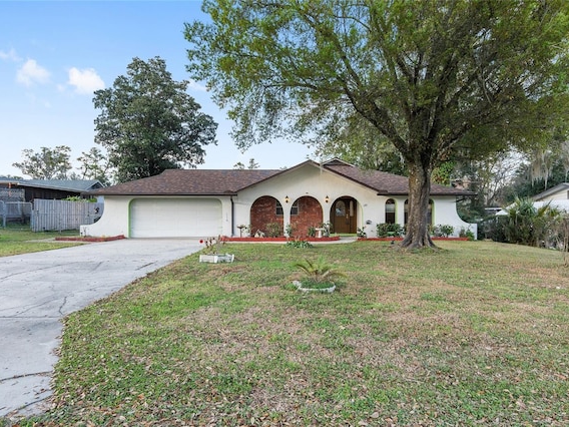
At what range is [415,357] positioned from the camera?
131 inches

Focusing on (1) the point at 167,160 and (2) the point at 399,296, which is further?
(1) the point at 167,160

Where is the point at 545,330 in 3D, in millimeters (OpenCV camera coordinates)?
(3232, 1444, 4059)

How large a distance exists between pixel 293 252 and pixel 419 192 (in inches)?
201

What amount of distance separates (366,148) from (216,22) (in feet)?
24.6

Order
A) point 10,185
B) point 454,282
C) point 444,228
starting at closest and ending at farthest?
point 454,282
point 444,228
point 10,185

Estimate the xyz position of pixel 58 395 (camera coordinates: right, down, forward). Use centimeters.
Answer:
(-186, 150, 272)

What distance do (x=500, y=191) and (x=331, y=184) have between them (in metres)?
26.3

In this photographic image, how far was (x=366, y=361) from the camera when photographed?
3234 mm

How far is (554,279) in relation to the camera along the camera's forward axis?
7.22m

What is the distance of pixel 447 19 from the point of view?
28.1 ft

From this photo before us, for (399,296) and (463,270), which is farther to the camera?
(463,270)

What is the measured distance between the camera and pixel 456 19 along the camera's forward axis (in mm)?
8671

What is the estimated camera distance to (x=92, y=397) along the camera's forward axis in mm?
2666

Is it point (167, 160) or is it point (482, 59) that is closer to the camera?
point (482, 59)

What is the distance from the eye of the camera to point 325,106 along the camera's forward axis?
447 inches

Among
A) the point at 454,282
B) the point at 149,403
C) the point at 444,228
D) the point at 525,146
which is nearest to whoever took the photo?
the point at 149,403

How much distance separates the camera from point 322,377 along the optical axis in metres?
2.95

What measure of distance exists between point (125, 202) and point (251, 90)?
11.1 m

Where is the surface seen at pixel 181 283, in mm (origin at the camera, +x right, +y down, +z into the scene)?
(-2044, 1387, 6562)

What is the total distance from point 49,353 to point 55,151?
57104 millimetres

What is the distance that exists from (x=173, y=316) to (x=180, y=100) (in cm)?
2742

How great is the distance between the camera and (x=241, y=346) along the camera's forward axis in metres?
3.58
